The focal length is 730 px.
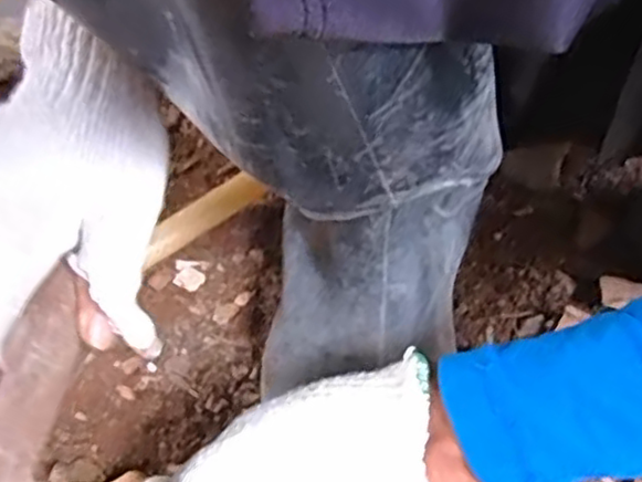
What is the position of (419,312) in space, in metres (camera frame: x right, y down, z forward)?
(0.048, 0.037, 0.370)

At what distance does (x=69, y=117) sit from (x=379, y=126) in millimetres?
136

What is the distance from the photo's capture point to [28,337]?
293 millimetres

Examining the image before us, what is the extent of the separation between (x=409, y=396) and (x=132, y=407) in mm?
181

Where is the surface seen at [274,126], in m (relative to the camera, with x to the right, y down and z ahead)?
(-0.017, -0.037, 0.263)

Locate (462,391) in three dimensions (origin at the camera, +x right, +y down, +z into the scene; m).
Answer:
(0.055, 0.061, 0.289)

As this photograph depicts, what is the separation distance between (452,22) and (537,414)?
0.462ft

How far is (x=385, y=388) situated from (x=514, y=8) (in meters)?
0.153

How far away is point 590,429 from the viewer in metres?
0.268

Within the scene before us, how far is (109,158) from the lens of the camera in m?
0.314

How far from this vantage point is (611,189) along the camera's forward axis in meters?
0.519

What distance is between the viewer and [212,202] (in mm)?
466

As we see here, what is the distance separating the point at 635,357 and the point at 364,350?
13.5 centimetres

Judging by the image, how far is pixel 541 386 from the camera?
0.276 meters

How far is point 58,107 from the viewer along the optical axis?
31.5cm

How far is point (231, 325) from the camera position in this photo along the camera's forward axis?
0.443m

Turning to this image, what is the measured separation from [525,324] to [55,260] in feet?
0.922

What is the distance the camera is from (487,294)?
0.469 metres
